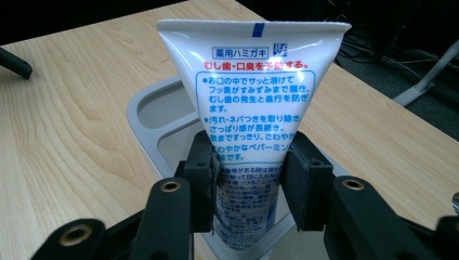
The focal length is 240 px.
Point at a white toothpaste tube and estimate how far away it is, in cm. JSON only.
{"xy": [252, 65], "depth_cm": 7.8}
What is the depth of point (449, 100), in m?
1.371
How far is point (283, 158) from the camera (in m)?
0.086
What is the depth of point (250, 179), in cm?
8.7
